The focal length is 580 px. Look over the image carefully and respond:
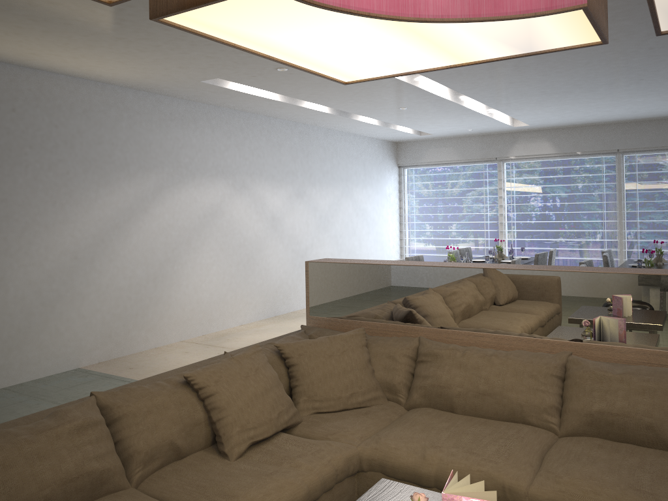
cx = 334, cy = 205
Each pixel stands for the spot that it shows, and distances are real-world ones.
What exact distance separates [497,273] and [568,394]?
656 mm

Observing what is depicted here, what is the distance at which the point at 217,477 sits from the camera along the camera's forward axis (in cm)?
197

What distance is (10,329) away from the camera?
4.46 m

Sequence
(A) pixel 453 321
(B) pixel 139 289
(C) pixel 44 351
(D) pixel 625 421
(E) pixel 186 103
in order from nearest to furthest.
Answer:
(D) pixel 625 421 → (A) pixel 453 321 → (C) pixel 44 351 → (B) pixel 139 289 → (E) pixel 186 103

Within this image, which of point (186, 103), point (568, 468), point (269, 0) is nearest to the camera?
point (269, 0)

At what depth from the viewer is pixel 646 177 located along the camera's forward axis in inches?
327

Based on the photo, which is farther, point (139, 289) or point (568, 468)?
point (139, 289)

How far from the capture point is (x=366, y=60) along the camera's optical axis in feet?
7.67

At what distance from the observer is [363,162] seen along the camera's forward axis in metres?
9.23

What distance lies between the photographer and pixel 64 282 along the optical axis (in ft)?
15.9

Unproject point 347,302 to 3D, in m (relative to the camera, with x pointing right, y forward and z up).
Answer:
(0.08, 3.26, -0.55)

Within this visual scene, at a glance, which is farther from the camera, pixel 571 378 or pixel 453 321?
pixel 453 321

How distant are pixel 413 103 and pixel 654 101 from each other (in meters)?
2.83

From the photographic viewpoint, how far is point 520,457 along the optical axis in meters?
2.08

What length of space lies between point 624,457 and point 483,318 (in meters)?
0.90

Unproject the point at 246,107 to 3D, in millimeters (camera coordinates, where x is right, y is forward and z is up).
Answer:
(-988, 6544, 1110)

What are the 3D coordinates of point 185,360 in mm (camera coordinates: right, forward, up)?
(-1321, 5133, -1382)

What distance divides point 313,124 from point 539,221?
12.9 feet

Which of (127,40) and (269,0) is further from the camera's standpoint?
(127,40)

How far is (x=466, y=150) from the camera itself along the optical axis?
9560 millimetres

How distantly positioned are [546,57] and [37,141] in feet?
13.7

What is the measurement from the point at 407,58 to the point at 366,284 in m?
1.36

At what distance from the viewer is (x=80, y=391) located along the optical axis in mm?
4272
